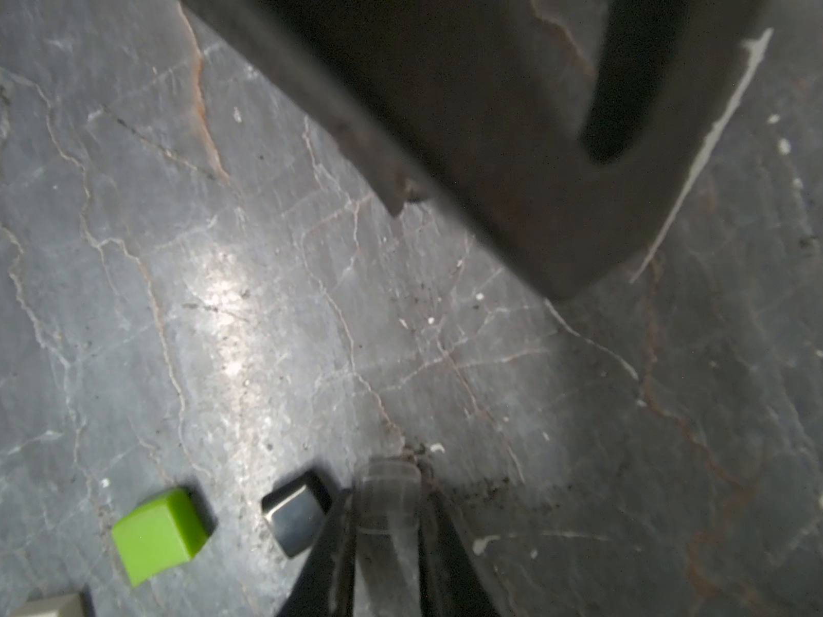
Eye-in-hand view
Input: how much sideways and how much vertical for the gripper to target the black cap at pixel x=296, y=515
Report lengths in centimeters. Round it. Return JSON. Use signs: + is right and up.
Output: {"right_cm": -3, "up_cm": 0}
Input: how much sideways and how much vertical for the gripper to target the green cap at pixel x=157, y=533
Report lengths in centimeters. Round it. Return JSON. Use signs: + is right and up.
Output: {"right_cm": -6, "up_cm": 0}
